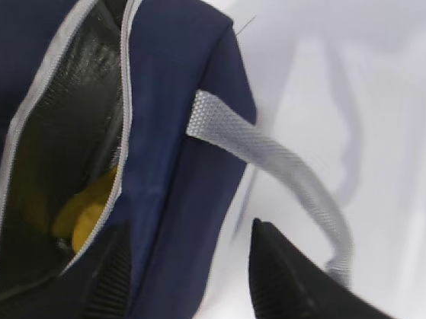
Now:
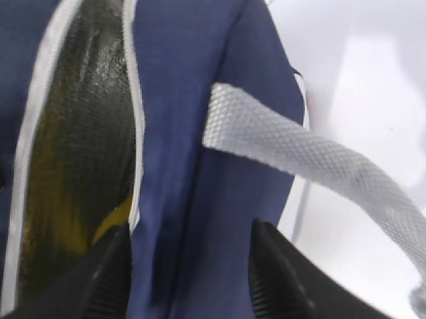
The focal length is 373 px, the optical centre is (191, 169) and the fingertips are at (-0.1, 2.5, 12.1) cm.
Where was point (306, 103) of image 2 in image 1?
[258, 113]
